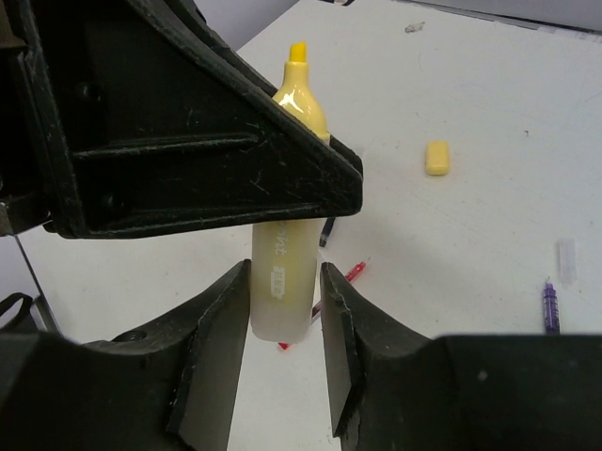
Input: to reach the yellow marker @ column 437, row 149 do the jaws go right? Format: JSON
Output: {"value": true}
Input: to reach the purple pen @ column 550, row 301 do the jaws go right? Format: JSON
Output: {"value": true}
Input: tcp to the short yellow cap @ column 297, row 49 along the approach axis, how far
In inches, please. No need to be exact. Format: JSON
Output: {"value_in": 1}
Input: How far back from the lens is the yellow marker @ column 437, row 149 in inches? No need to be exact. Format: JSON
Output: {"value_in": 16}
